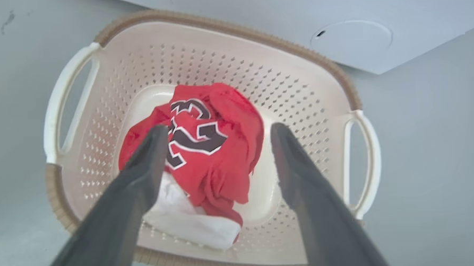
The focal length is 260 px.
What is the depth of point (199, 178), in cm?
29.0
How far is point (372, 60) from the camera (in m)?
0.438
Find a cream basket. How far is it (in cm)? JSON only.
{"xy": [160, 50], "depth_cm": 32.1}
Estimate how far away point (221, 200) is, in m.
0.306
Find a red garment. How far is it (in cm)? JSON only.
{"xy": [209, 114], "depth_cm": 31.4}
